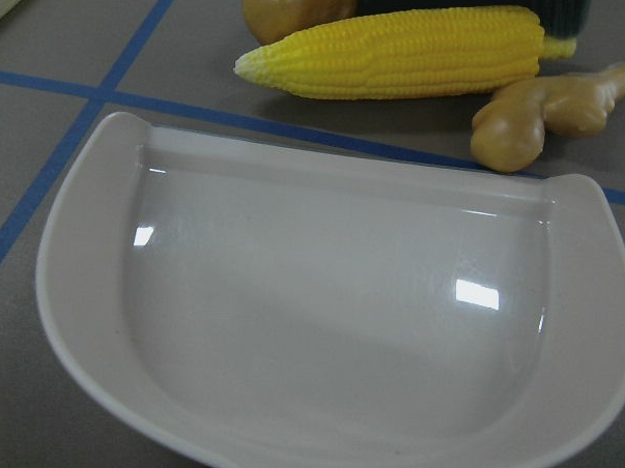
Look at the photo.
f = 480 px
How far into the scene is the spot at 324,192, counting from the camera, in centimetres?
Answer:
25.2cm
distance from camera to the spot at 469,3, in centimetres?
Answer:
28.4cm
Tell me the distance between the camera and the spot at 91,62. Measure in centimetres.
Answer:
30.1cm
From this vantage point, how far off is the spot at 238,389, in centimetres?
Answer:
19.5cm
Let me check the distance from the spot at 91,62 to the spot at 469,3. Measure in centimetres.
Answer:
23.3cm
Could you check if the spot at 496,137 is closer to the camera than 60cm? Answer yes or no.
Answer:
yes
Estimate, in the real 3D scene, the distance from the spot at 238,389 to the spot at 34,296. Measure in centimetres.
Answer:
10.0cm
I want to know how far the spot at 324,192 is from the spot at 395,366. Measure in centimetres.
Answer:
9.6cm
